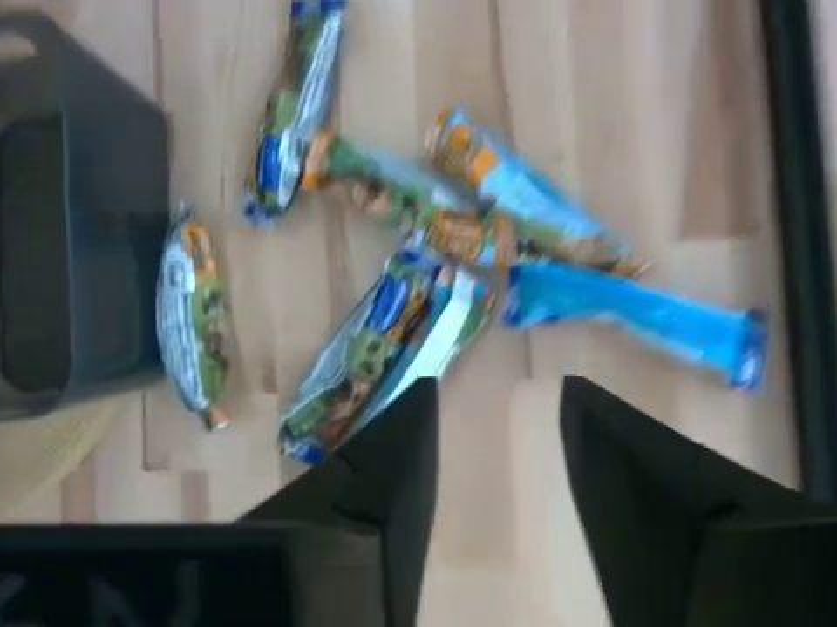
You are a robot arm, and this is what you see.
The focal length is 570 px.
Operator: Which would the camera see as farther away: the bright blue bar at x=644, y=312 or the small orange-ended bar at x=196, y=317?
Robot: small orange-ended bar
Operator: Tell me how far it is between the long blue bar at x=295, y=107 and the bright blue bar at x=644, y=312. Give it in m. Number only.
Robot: 0.214
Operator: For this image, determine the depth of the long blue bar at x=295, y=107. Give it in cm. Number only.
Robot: 31.1
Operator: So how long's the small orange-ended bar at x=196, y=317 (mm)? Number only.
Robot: 113
